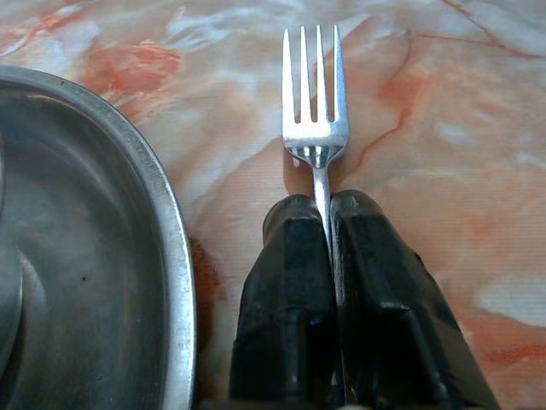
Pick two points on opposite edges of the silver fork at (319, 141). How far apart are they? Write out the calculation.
True size ≈ 2.4 cm
Opposite edges: (283, 141), (347, 141)
Apparent size = 347 - 283 = 64 px
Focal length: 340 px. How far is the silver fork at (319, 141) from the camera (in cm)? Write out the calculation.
Depth = focal length · true size / apparent size = 340 · 2.4 / 64 = 12.8 cm
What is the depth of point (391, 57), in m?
0.163
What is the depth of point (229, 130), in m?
0.141
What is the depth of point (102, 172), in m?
0.108
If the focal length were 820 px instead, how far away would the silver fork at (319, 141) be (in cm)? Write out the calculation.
Depth = focal length · true size / apparent size = 820 · 2.4 / 64 = 30.8 cm
